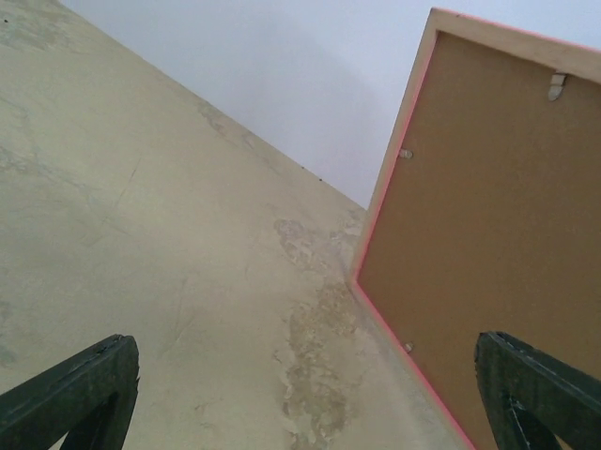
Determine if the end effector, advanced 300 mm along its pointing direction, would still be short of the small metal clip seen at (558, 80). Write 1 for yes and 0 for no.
0
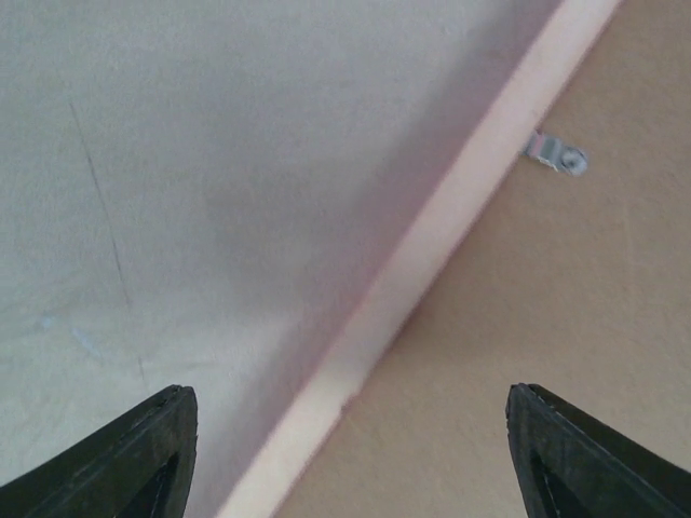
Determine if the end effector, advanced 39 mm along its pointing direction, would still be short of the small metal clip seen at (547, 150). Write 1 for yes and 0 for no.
1
